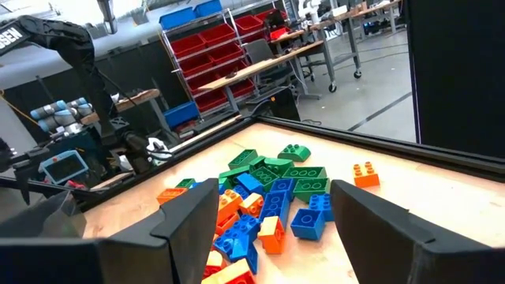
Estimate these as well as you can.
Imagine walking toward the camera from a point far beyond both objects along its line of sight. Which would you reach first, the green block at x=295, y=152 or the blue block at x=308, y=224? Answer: the green block
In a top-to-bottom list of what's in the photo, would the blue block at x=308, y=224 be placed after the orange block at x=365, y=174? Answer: yes
